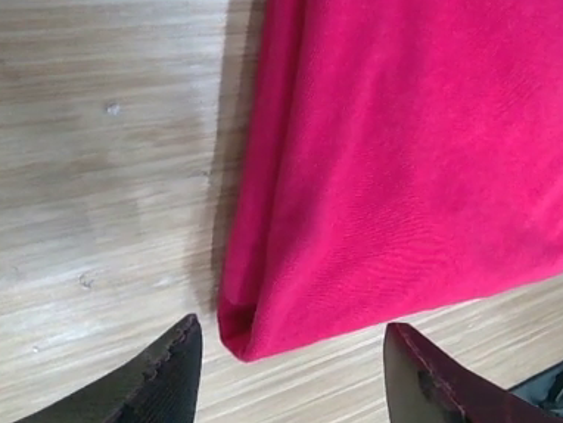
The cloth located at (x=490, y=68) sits 96 millimetres from the gripper's fingertips.
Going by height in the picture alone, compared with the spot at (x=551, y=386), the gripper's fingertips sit higher.
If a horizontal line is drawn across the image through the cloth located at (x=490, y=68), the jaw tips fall below it.
